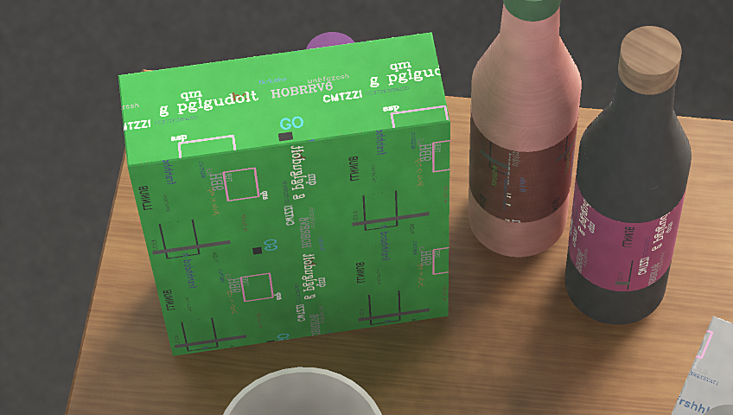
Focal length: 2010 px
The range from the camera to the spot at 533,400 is 115.4 centimeters.
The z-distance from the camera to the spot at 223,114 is 101.5 centimeters.
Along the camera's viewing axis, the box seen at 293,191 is 104.3 centimeters out.
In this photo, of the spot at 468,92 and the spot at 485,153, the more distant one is the spot at 468,92.
